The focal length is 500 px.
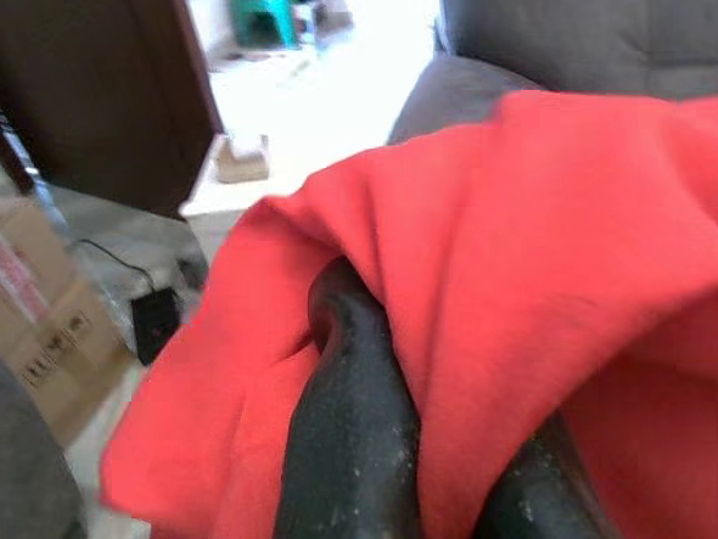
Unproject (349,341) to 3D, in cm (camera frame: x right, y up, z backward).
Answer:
(-0.1, -0.9, -6.4)

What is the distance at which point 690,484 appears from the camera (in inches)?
3.19

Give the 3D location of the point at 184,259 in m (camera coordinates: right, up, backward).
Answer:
(-0.406, 0.023, -1.161)

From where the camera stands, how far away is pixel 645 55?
688 mm

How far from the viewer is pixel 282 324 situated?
4.05 inches

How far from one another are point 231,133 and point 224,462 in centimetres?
92.6

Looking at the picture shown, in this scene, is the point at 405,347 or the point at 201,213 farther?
the point at 201,213

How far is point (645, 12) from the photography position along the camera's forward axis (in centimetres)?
67.0

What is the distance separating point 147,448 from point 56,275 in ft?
3.081

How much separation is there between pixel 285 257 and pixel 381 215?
0.041 metres

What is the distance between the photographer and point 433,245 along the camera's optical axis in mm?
68

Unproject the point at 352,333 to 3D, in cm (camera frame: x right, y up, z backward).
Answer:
(-0.1, -0.8, -6.5)

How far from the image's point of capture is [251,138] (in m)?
0.932

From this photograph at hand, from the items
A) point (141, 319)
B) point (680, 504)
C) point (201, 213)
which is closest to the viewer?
point (680, 504)

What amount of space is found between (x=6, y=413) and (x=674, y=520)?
751 millimetres

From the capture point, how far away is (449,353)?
0.188 ft

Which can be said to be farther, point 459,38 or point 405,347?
point 459,38

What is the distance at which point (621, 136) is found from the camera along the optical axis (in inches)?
2.63

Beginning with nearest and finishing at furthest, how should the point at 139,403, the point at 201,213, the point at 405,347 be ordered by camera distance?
1. the point at 405,347
2. the point at 139,403
3. the point at 201,213

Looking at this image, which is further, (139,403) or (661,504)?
(139,403)

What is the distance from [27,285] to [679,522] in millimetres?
976

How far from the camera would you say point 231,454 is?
86mm

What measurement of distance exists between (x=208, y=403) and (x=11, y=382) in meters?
0.687
